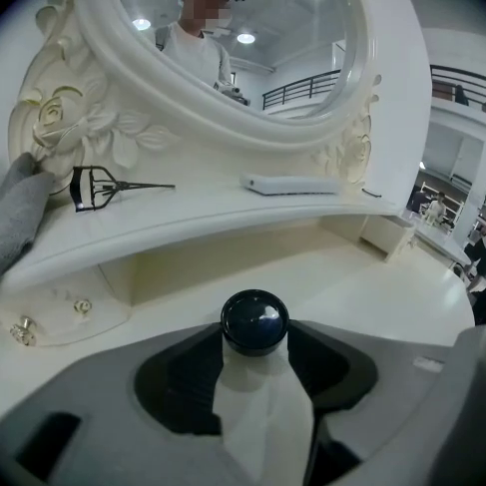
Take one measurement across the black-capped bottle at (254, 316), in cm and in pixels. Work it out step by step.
Actual size ≈ 3.6 cm
Opposite edges: (254, 289), (254, 355)
Apparent size = 355 - 289 = 66 px
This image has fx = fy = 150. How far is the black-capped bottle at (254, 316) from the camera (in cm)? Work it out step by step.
Depth = focal length * actual size / apparent size = 150 * 3.6 / 66 = 8.2 cm
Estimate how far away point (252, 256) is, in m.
0.216
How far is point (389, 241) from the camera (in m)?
0.233
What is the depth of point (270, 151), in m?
0.194
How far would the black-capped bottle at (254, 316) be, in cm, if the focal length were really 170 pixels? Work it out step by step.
Depth = focal length * actual size / apparent size = 170 * 3.6 / 66 = 9.3 cm
